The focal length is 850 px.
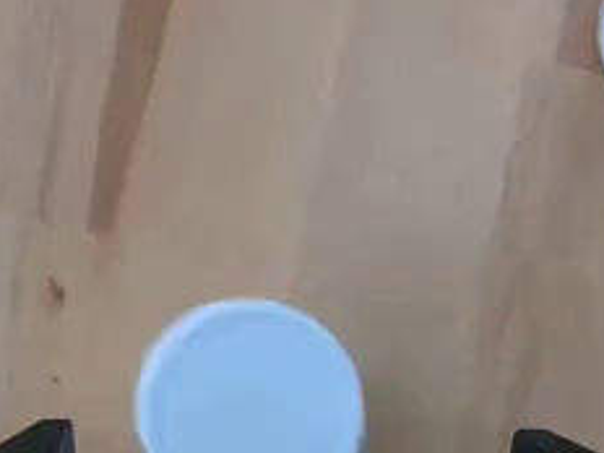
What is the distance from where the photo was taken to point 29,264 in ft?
0.649

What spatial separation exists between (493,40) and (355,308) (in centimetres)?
7.6

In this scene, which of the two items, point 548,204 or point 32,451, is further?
point 548,204

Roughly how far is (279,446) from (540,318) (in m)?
0.101

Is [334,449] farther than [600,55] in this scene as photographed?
No

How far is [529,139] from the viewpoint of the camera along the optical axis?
0.709 feet

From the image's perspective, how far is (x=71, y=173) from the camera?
203 mm

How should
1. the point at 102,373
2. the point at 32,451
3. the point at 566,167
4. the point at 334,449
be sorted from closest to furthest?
1. the point at 32,451
2. the point at 334,449
3. the point at 102,373
4. the point at 566,167

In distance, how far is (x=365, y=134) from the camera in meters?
0.212

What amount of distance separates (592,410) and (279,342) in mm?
107

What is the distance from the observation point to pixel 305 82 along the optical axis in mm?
213

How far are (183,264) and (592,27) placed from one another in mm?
118

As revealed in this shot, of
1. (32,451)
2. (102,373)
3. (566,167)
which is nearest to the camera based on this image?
(32,451)

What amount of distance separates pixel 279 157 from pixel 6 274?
0.072m

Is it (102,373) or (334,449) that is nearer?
(334,449)

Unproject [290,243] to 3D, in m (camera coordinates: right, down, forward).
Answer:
(-0.003, 0.004, 0.205)

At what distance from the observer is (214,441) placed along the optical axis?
0.127m

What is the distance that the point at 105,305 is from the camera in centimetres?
19.8

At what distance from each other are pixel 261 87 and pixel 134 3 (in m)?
0.038

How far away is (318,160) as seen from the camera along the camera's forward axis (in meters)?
0.210

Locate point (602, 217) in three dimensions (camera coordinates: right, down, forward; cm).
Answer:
(7.3, -0.2, 21.4)

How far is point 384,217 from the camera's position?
0.685 ft

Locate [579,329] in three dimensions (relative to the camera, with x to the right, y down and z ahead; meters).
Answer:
(0.067, 0.025, 0.208)
